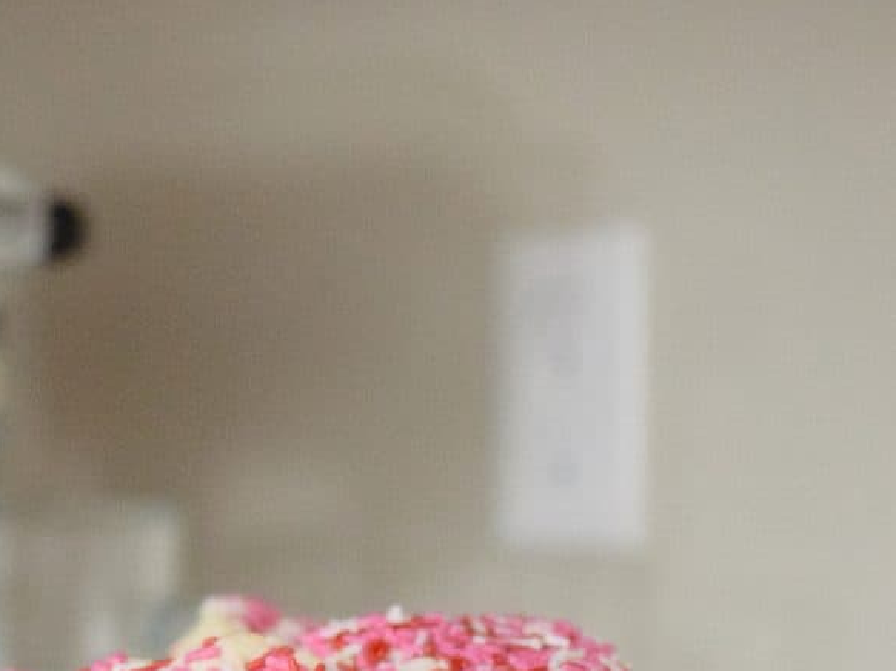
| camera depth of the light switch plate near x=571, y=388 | 1.53 m |
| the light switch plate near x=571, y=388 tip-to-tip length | 0.11 m |
